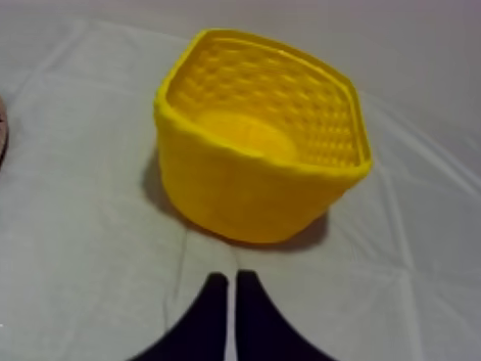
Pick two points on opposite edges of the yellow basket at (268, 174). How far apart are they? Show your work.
Real span ~ 16.0 cm
Edge pixels: (159, 92), (349, 187)
Apparent span = sqrt((349 - 159)**2 + (187 - 92)**2) = 212 px
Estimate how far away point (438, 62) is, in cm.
61.3
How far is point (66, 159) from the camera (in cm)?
35.3
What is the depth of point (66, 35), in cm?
51.4
